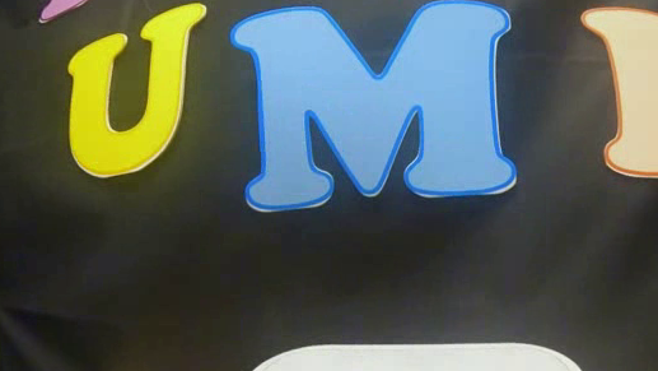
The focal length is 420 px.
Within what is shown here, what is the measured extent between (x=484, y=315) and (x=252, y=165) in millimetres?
357

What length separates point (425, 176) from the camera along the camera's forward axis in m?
0.461

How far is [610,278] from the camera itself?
417 millimetres

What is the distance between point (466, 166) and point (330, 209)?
0.168m

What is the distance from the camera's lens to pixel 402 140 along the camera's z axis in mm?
464

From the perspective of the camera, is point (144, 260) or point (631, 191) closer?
point (631, 191)

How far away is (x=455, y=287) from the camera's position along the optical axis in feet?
1.504

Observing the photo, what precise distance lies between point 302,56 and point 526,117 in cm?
27.9

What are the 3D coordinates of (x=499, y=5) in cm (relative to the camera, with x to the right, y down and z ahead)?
(18.9, -27.1, 44.5)

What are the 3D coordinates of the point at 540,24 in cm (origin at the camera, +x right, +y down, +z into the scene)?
(24.2, -24.9, 43.8)

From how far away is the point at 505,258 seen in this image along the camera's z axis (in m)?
0.446

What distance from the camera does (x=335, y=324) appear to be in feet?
1.623

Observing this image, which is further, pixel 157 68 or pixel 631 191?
pixel 157 68

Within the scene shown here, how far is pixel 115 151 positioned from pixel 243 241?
0.863ft

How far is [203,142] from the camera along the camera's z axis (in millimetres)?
519

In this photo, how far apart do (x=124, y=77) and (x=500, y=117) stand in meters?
0.537

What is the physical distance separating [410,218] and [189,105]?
1.108 feet

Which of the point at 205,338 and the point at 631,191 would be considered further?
the point at 205,338

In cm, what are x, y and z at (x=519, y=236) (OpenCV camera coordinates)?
(22.5, 6.4, 44.3)

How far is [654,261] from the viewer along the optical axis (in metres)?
0.402

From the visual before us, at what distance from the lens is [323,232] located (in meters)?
0.489
